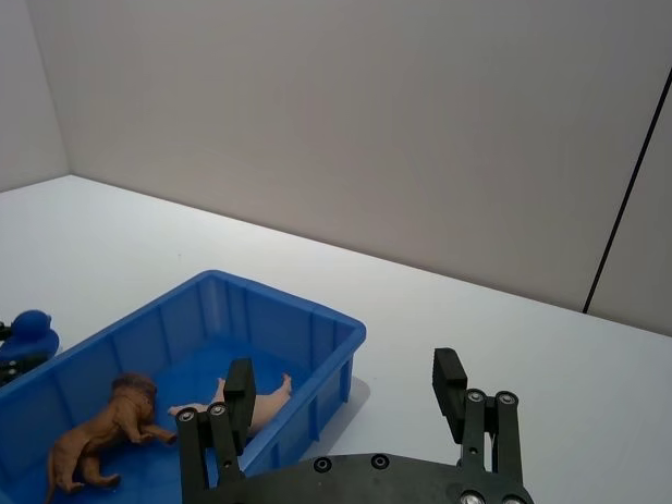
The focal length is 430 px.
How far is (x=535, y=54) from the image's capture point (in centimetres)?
42.9

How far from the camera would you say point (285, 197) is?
2.117ft

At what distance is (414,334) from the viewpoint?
45.6 centimetres

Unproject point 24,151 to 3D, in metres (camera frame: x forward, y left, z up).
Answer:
(0.789, 0.582, 0.187)

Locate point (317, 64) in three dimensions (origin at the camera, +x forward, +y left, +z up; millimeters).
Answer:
(540, 23, 236)

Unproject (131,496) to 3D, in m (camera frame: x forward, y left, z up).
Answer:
(0.285, 0.139, -0.167)

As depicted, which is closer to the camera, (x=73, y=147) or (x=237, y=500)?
(x=237, y=500)

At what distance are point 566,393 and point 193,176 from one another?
0.613 meters

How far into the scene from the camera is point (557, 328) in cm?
47.1

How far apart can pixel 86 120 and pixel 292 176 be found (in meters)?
0.459

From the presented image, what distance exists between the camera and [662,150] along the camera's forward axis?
40.9 centimetres

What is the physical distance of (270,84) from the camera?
58.1 centimetres

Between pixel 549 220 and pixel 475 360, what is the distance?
18.7 centimetres

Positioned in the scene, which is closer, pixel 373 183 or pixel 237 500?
pixel 237 500

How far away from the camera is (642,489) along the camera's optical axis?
1.008 feet

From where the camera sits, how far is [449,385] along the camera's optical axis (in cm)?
14.9

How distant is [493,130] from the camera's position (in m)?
0.475

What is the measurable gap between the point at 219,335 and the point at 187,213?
13.22 inches

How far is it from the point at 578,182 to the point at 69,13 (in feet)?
2.648

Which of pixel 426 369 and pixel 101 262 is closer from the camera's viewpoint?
pixel 426 369

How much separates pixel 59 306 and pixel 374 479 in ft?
1.654

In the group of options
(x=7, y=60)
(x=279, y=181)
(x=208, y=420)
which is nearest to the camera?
(x=208, y=420)

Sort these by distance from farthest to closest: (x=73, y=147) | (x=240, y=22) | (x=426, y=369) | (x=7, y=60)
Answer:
(x=73, y=147) > (x=7, y=60) > (x=240, y=22) > (x=426, y=369)
